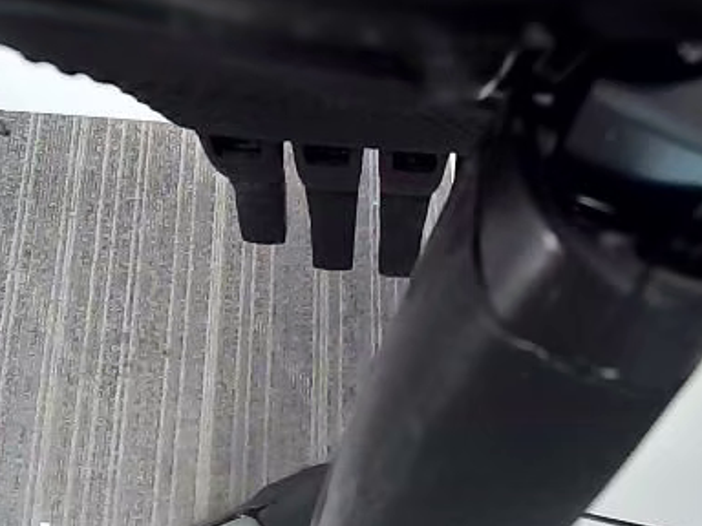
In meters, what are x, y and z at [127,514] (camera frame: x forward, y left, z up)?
(0.593, 0.227, -0.258)

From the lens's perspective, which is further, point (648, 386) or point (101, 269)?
point (101, 269)

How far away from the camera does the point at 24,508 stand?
592 millimetres

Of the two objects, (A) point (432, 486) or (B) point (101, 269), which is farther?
(B) point (101, 269)

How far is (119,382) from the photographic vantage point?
62.8 cm

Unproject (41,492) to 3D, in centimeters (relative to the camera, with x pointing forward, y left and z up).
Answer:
(59.6, 31.0, -23.3)

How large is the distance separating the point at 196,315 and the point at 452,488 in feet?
2.009

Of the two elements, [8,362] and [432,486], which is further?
[8,362]

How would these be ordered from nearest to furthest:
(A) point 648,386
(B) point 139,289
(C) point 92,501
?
(A) point 648,386
(C) point 92,501
(B) point 139,289

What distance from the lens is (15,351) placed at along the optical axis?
2.072 feet

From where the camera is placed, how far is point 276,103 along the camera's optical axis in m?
0.070

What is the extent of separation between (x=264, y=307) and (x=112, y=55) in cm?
60.5

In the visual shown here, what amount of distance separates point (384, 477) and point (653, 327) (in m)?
0.040

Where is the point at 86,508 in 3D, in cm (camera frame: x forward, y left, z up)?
(59.4, 26.6, -25.0)

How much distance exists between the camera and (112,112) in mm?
704

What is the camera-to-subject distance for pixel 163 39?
0.057 m

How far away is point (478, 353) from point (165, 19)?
44 millimetres

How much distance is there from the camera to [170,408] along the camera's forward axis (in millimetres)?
623

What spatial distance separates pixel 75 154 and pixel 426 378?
28.51 inches

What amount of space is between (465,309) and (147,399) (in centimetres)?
62.9

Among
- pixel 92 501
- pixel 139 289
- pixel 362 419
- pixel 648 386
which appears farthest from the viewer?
pixel 139 289

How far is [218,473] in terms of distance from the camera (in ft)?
1.989

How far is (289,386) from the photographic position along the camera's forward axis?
63.4 cm
